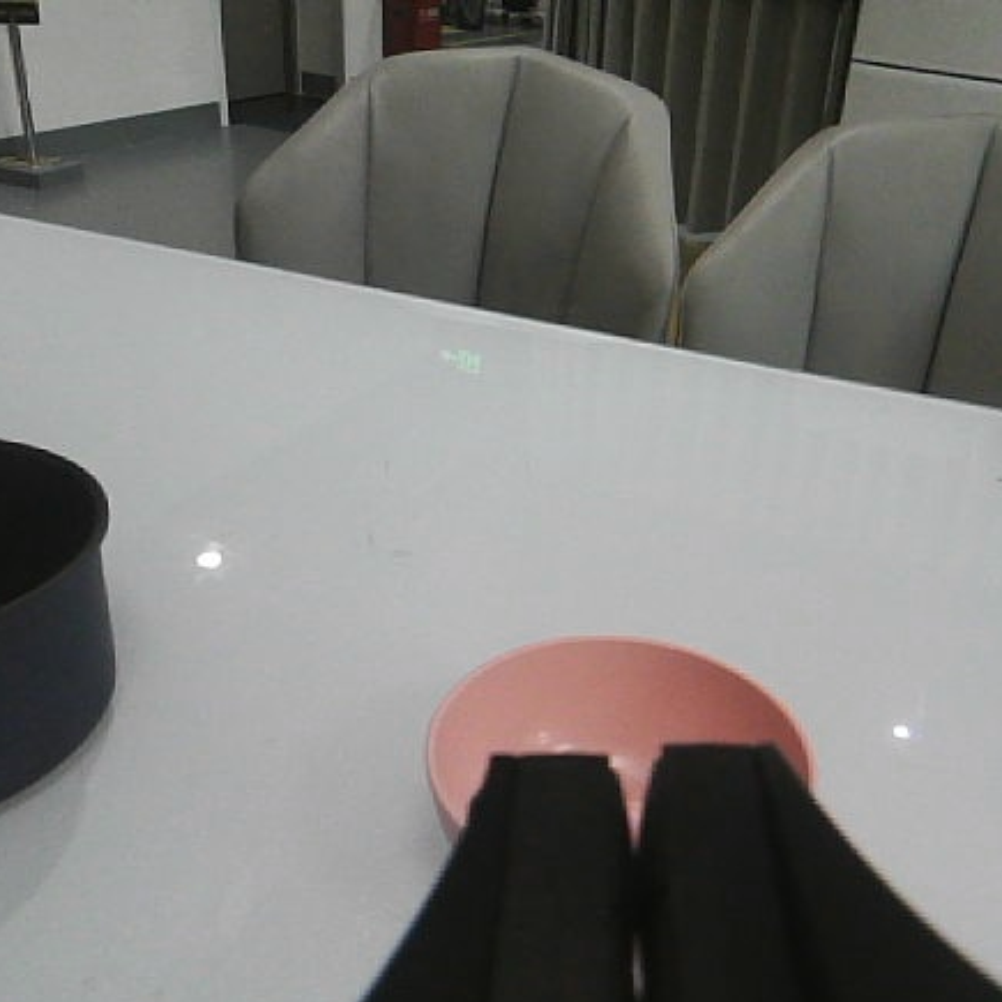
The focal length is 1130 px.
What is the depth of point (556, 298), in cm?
121.8
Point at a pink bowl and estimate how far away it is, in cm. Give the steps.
Pixel: (618, 696)
Edge pixels: (428, 739), (794, 725)
Span in pixels = √((794 - 428)² + (739 - 725)²) = 366 px
Real span ≈ 13.3 cm
Depth = focal length · real span / span in pixels = 1130 · 13.3 / 366 = 41.1 cm
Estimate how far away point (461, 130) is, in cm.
123.2
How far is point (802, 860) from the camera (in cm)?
9.1
